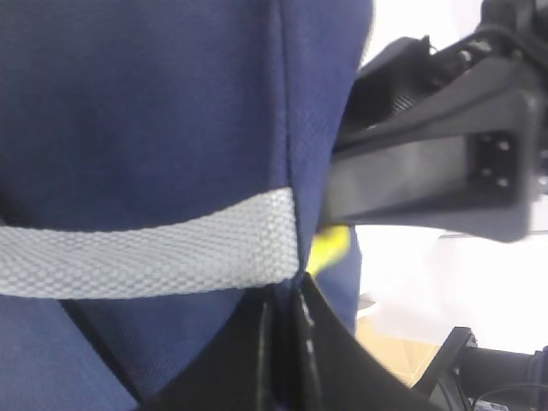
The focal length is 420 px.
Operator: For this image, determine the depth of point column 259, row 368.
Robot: about 0.072 meters
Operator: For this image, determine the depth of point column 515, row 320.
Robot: about 1.028 meters
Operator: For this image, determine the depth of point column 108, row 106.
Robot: about 0.124 meters
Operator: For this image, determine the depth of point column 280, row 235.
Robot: about 0.102 meters
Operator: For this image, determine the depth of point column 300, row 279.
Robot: about 0.106 meters
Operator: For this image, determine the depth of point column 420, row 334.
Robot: about 1.347 meters
